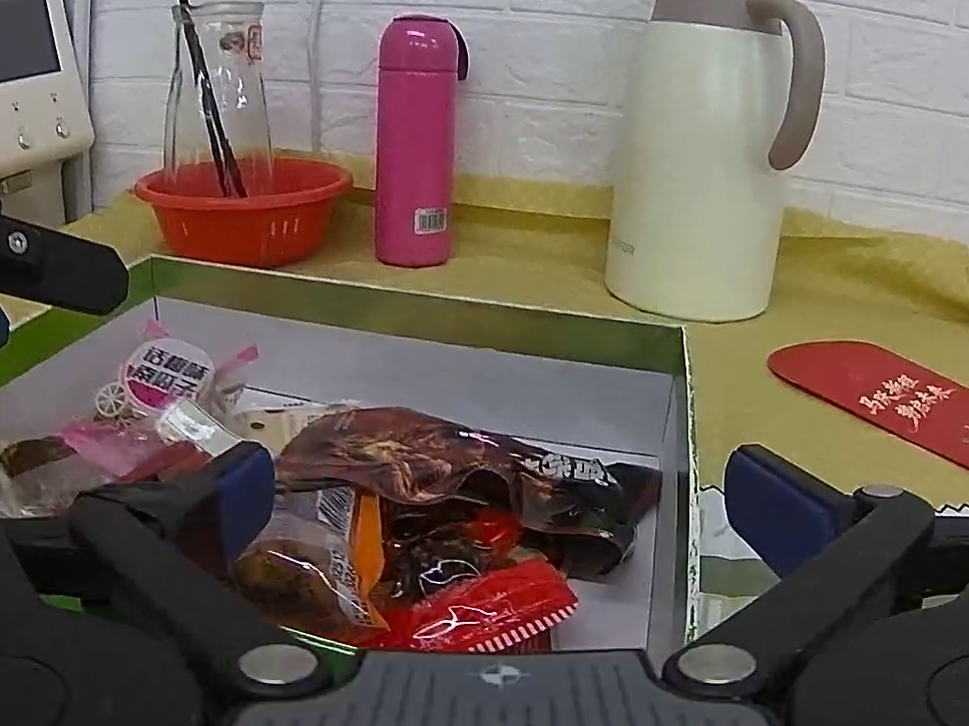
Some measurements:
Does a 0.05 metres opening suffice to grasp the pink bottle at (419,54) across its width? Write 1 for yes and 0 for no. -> 0
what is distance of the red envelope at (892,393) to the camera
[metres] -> 0.402 metres
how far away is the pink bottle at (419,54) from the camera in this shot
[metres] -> 0.551 metres
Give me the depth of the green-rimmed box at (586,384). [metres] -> 0.331 metres
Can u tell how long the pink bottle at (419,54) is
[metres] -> 0.198 metres
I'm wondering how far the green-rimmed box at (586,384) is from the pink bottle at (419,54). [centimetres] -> 32.2 centimetres
